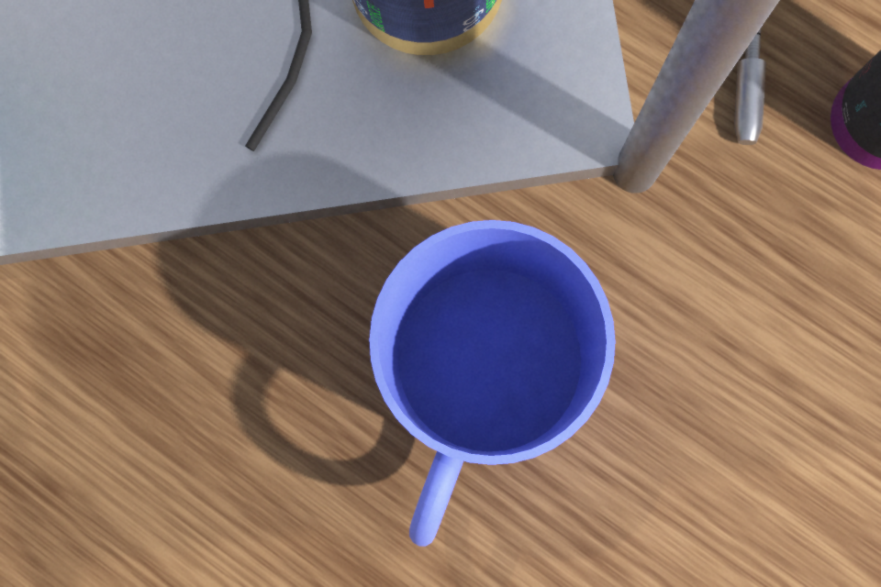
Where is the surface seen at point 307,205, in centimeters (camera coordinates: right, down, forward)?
(-5.8, -3.8, 44.6)

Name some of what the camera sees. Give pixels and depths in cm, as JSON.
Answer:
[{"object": "mug", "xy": [489, 350], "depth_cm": 44.7}]

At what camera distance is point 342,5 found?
0.46 metres

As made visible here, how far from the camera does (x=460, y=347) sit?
0.45 m

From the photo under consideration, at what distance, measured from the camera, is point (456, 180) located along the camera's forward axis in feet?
1.46

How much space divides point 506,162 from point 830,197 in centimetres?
14.6

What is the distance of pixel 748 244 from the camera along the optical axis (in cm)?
45.3

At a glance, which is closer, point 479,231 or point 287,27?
point 479,231

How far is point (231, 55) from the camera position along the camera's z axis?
456 mm

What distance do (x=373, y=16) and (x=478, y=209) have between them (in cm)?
9.6

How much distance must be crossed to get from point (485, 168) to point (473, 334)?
7.3 cm

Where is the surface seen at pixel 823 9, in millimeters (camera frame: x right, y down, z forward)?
(176, -130, 467)

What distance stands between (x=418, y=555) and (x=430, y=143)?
179 millimetres

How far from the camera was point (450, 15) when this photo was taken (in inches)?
16.31

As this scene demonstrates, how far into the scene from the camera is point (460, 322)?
0.45 meters

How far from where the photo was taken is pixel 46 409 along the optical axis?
455mm
